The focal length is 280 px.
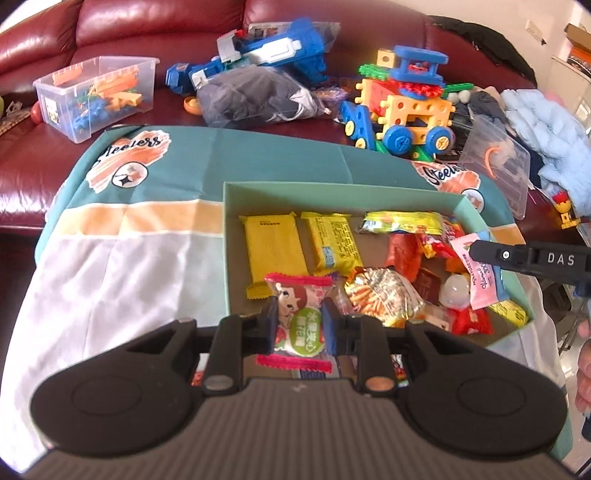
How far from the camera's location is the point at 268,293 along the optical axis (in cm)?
26.5

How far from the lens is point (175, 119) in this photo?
596 mm

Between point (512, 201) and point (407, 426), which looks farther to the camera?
point (512, 201)

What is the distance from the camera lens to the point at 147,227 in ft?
0.992

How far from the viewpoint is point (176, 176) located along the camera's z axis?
0.369 metres

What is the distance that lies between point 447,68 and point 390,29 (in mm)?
304

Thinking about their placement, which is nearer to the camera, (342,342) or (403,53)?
(342,342)

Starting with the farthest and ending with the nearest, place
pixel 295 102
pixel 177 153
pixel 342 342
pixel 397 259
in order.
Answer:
pixel 295 102 > pixel 177 153 > pixel 397 259 > pixel 342 342

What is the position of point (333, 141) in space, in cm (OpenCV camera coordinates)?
(8.0, -22.5, 61.1)

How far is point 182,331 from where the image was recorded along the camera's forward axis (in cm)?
8.4

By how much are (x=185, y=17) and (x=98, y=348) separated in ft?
3.349

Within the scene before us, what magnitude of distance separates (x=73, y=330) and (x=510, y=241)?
0.721 metres

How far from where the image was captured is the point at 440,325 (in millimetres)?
272

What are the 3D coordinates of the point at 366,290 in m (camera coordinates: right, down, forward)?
(0.068, 0.053, 0.264)

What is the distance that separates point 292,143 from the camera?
476 millimetres

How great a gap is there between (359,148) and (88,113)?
0.623 m

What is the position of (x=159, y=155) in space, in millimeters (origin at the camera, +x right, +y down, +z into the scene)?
(-229, -135, 396)

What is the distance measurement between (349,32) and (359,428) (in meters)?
1.097

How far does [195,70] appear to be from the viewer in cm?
64.8

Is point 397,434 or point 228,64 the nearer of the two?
point 397,434

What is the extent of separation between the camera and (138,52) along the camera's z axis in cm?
68.0

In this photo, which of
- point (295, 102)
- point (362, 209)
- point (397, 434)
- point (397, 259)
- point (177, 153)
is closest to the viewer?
point (397, 434)

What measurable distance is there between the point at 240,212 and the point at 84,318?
225 mm
